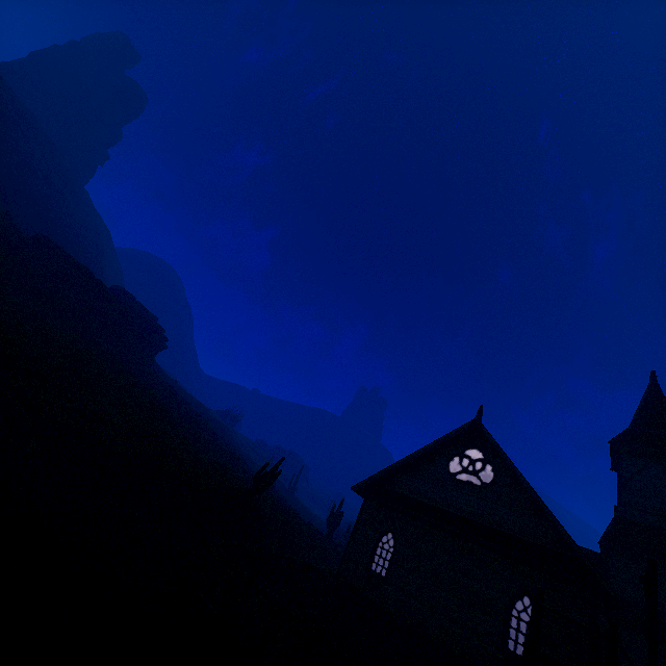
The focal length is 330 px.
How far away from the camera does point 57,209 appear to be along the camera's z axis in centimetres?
4750

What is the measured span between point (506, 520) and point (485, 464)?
2495 millimetres

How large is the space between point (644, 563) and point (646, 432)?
23.5 feet

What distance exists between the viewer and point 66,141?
5625 cm

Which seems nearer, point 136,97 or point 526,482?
point 526,482

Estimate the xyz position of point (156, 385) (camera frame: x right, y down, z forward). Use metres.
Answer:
(-18.56, 5.53, 35.03)

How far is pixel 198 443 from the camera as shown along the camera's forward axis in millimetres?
26547

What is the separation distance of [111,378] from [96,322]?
509 inches

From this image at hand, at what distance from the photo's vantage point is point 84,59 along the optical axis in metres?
59.9

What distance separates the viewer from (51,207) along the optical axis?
4616 cm

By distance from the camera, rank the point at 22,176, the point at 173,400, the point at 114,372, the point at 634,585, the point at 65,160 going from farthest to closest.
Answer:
the point at 65,160 → the point at 22,176 → the point at 173,400 → the point at 114,372 → the point at 634,585

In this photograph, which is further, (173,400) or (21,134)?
(21,134)

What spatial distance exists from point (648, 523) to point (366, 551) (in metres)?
14.1

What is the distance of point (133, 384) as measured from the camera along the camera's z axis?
77.9 ft

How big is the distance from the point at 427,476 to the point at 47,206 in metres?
57.5

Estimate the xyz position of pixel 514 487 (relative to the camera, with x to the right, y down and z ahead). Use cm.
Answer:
(821, 699, 1505)

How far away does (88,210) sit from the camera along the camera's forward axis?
57.1 m

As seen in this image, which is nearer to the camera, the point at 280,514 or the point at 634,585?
the point at 634,585

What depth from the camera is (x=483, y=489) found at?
15648mm

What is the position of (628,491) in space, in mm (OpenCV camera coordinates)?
(15795, 8496, 17828)

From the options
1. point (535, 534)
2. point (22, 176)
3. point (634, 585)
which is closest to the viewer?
point (535, 534)

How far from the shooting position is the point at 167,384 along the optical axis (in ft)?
125

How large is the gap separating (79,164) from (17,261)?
152 ft
